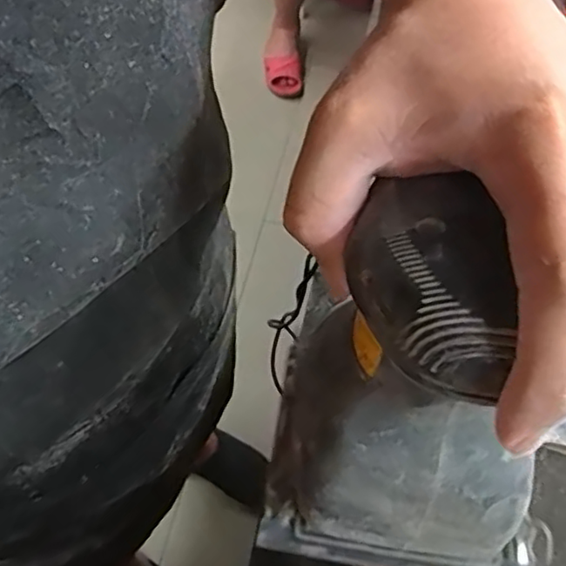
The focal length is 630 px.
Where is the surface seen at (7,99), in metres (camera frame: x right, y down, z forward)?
(-0.086, -0.057, 0.199)

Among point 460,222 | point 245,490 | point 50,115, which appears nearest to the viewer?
point 460,222

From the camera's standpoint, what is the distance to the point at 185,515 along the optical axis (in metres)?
1.277

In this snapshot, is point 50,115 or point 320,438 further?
point 320,438

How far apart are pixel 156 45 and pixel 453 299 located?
0.141m

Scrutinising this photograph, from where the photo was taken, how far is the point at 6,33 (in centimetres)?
18.6

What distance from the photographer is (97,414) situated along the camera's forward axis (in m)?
0.331

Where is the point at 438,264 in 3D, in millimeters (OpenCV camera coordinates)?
(45, -5, 181)

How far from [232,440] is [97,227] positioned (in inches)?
45.46

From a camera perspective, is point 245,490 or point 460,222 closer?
point 460,222

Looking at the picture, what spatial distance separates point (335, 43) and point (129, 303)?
1.840 meters

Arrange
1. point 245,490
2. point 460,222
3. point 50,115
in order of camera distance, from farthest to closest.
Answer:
point 245,490 → point 50,115 → point 460,222

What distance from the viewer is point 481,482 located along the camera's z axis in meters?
0.222

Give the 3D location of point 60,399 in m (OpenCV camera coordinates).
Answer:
(-0.097, 0.051, 0.280)

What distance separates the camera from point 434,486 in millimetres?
220

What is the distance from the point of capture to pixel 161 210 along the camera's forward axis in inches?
10.06

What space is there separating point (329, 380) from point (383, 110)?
0.105 meters

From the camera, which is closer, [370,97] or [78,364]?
[370,97]

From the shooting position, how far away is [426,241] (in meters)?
0.186

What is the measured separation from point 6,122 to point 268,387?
117.9 centimetres

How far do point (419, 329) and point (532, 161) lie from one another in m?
0.055

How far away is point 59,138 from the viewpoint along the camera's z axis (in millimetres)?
220

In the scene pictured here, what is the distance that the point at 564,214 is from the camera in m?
0.159
